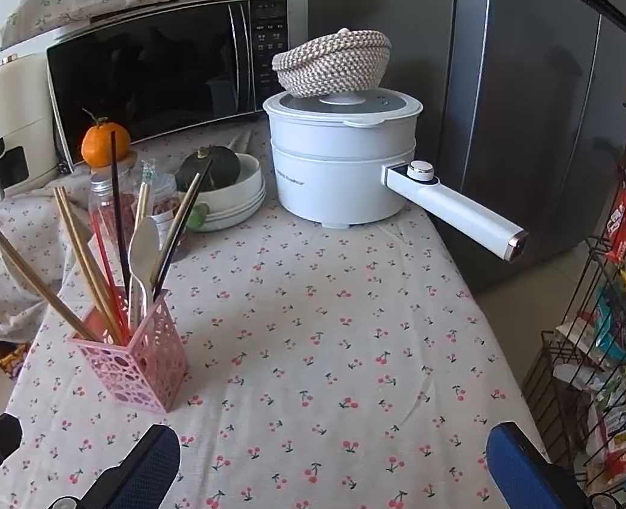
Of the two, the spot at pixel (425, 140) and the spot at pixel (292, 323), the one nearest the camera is the spot at pixel (292, 323).
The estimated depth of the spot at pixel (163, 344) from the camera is 31.8 centimetres.
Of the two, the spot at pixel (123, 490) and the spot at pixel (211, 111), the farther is the spot at pixel (211, 111).
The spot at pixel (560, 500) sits 5.4 centimetres from the camera.
